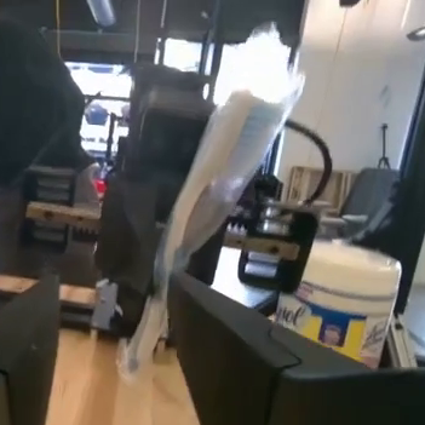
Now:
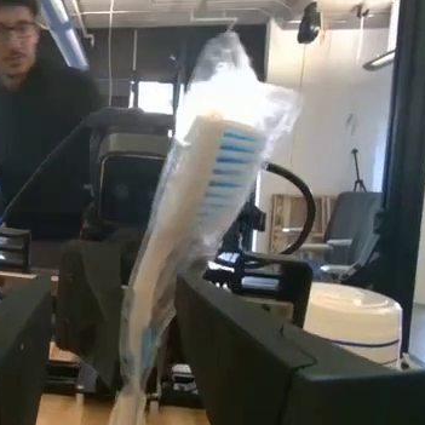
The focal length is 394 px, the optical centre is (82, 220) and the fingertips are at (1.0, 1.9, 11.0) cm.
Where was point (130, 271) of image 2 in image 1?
[166, 210]
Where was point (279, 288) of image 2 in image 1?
[288, 234]
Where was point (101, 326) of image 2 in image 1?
[137, 252]
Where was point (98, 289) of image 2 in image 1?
[136, 223]
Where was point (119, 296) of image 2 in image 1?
[154, 231]
